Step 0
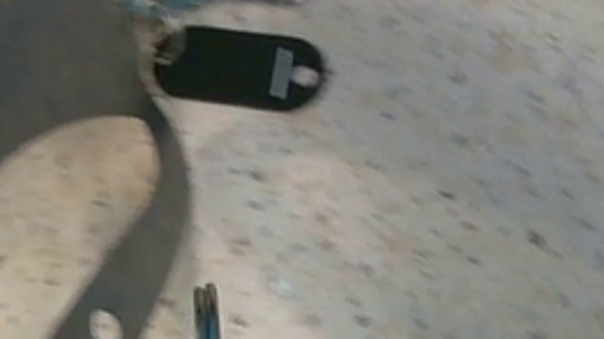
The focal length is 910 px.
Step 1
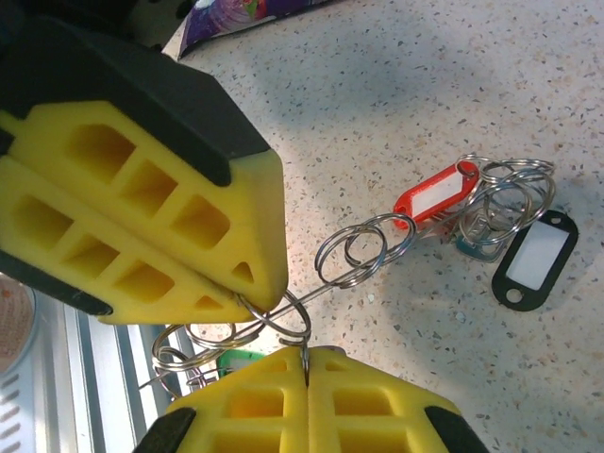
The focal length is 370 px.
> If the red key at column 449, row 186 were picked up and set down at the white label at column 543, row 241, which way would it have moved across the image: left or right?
right
